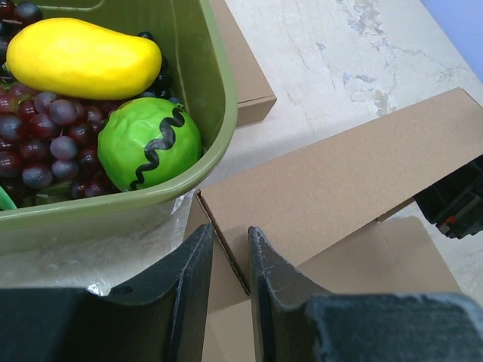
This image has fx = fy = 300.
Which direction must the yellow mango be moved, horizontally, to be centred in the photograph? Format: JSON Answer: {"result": "right"}
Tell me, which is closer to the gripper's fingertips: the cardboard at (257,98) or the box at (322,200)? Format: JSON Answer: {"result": "box"}
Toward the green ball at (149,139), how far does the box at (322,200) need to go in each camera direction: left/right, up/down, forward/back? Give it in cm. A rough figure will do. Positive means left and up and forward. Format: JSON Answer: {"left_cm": 11, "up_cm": 4, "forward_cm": 4}
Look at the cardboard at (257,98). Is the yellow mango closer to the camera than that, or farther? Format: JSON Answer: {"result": "closer"}
